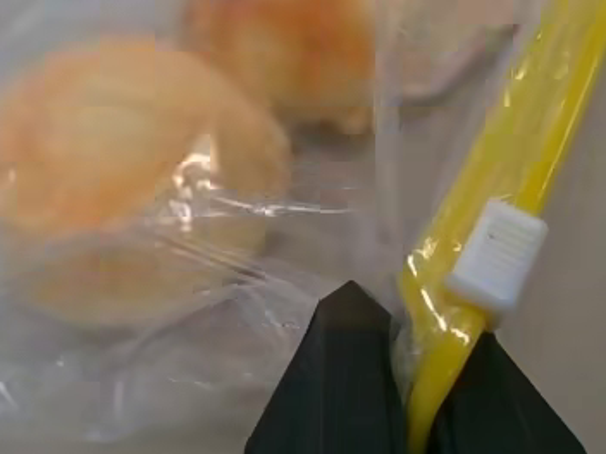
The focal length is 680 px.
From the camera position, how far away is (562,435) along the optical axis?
6.4 cm

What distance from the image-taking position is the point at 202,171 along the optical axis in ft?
0.465

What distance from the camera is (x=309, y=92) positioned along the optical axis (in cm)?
16.2

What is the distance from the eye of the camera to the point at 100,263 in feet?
0.447

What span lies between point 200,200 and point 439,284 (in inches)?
3.05

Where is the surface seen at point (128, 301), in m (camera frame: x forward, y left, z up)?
(0.137, 0.035, -0.015)

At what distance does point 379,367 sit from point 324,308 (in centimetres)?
1.1

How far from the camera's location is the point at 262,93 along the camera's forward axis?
16.2cm

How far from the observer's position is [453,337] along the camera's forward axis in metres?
0.070

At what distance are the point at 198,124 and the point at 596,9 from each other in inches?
3.26

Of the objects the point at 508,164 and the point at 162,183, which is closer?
the point at 508,164

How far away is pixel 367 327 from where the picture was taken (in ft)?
0.246

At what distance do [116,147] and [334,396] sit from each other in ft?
0.306

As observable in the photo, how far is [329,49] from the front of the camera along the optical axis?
0.513ft

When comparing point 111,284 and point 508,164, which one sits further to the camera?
point 111,284

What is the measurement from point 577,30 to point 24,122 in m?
0.114

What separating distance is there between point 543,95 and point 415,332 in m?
0.035

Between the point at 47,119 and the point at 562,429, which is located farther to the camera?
the point at 47,119

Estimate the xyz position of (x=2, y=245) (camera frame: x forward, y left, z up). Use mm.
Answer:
(142, 62, -4)

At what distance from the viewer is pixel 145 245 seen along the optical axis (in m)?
0.136

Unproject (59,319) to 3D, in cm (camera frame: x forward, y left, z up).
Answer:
(14.4, 5.1, -2.0)
